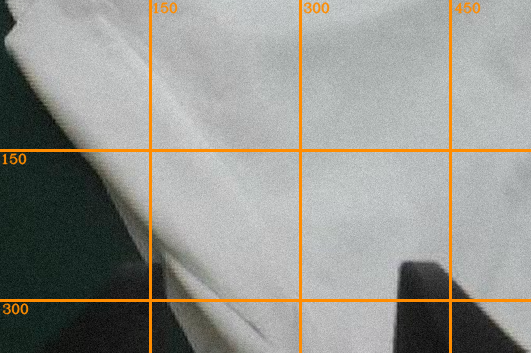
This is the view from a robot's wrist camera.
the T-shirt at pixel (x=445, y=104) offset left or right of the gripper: 0.07 m to the right
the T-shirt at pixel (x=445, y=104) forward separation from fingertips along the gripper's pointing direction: 0.22 m
